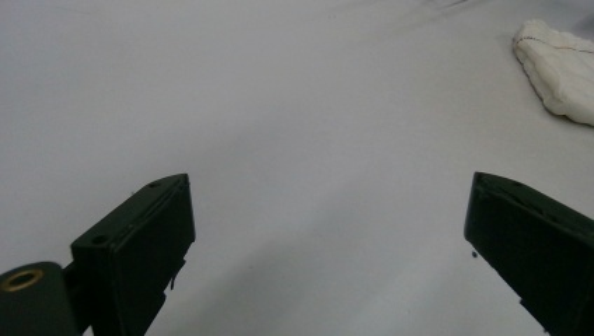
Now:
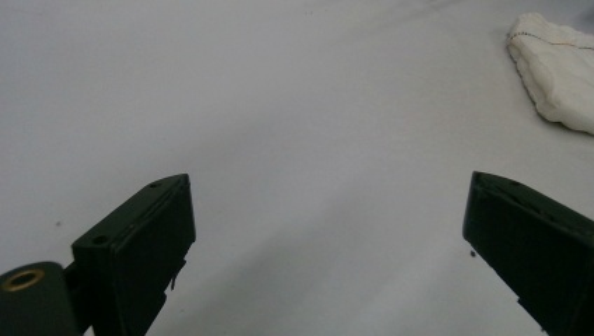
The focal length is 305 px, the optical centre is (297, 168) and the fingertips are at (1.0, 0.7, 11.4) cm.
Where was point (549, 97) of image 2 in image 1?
[555, 93]
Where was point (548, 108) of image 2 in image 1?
[555, 103]
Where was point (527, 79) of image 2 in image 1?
[534, 78]
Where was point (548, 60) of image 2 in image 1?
[553, 61]
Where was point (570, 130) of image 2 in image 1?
[575, 123]
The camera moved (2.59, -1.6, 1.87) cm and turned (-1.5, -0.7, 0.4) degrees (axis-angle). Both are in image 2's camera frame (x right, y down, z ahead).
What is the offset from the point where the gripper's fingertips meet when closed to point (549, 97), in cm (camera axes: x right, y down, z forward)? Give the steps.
Match in image 1: (555, 93)
Lens distortion: small
Corrected for the turn = (555, 93) rotated by (1.5, 0.7, -0.4) degrees = (563, 82)
Disparity in y = 82 - 97 = -15 px
Pixels from centre = 82 - 168 = -86 px
Depth = (focal length * move down - pixels from centre * move ahead) / disparity = (305 * (-1.6) - (-86) * 1.87) / (-15) = (-488 - (-160.82)) / (-15) = -327.18 / (-15) = 21.8 cm
Right of the camera ≈ 18.2 cm
Down from the camera ≈ -5.1 cm
Offset = (right, down, depth) - fingertips = (18.2, -5.1, 21.8) - (1.0, 0.7, 11.4) = (17.2, -5.8, 10.4) cm
Between the fingers? no
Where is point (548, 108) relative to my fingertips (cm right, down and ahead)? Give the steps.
Match in image 1: (555, 103)
Lens distortion: small
Corrected for the turn = (555, 103) rotated by (1.5, 0.7, -0.4) degrees = (563, 92)
Disparity in y = 92 - 108 = -16 px
Pixels from centre = 92 - 168 = -76 px
Depth = (focal length * move down - pixels from centre * move ahead) / disparity = (305 * (-1.6) - (-76) * 1.87) / (-16) = (-488 - (-142.12)) / (-16) = -345.88 / (-16) = 21.6 cm
Right of the camera ≈ 18.0 cm
Down from the camera ≈ -4.3 cm
Offset = (right, down, depth) - fingertips = (18.0, -4.3, 21.6) - (1.0, 0.7, 11.4) = (17.0, -5.0, 10.2) cm
Between the fingers? no
